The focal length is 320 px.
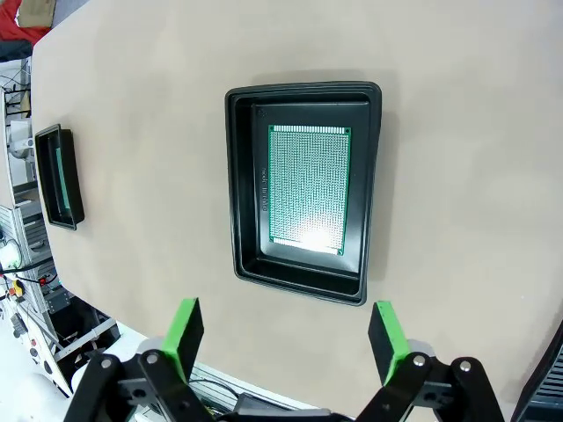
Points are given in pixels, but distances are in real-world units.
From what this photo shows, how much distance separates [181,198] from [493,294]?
35.7cm

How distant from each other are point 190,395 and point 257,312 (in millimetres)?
300

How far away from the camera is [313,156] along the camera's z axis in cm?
28.2

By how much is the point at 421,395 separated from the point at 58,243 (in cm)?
74.5

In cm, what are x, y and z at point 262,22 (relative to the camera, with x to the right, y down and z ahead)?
(-1.9, -19.2, 26.4)

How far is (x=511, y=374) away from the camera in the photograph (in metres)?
0.246

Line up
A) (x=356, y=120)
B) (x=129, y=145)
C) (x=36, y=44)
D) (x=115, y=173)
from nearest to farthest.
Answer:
(x=356, y=120), (x=129, y=145), (x=115, y=173), (x=36, y=44)

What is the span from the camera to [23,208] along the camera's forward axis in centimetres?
125.8

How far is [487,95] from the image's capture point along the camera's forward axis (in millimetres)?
202

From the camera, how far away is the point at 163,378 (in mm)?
79

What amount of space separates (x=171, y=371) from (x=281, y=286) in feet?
0.739

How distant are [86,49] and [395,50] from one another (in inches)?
18.16

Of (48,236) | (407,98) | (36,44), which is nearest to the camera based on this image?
(407,98)

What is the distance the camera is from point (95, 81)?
391 mm

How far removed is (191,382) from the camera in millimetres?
731

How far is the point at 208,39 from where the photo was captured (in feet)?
0.962

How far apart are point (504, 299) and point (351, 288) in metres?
0.153

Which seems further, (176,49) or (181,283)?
(181,283)

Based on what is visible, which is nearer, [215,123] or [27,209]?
[215,123]

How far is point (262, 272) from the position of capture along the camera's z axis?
0.320 metres

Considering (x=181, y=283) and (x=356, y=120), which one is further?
(x=181, y=283)

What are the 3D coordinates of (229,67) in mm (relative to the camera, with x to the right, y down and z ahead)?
(-54, -156, 294)

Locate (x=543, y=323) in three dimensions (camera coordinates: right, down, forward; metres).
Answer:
(0.260, 0.104, 0.221)
